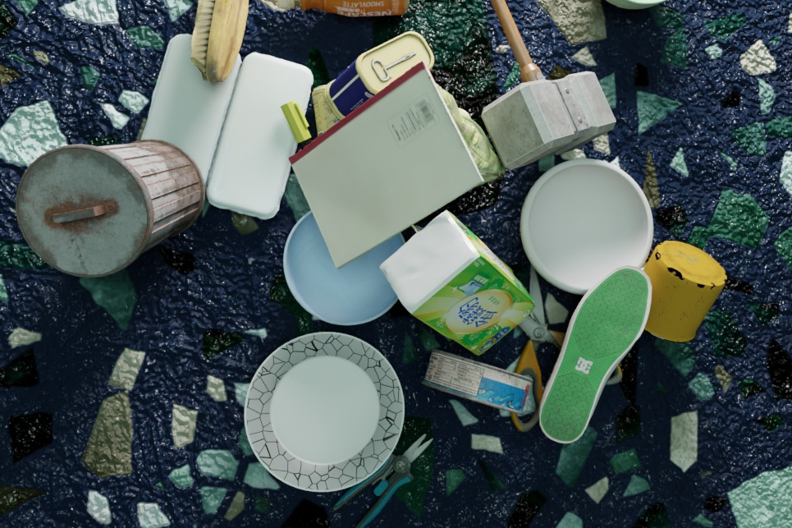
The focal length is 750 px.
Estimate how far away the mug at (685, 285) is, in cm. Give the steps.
Opposite edges: (682, 242), (682, 342)
Physical span ≈ 13.1 cm
Span in the image = 342 − 242 = 100 px
Depth = focal length × physical span / span in the image = 750 × 13.1 / 100 = 98.2 cm
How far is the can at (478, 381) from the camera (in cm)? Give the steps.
Opposite edges: (427, 367), (532, 398)
Physical span ≈ 13.4 cm
Span in the image = √((532 − 427)² + (398 − 367)²) = 109 px
Depth = focal length × physical span / span in the image = 750 × 13.4 / 109 = 92.2 cm
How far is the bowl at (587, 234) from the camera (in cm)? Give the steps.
Opposite edges: (583, 158), (583, 294)
Physical span ≈ 17.9 cm
Span in the image = 294 − 158 = 136 px
Depth = focal length × physical span / span in the image = 750 × 17.9 / 136 = 98.7 cm
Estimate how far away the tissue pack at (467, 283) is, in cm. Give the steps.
Opposite edges: (409, 239), (504, 336)
Physical span ≈ 16.3 cm
Span in the image = √((504 − 409)² + (336 − 239)²) = 136 px
Depth = focal length × physical span / span in the image = 750 × 16.3 / 136 = 89.9 cm
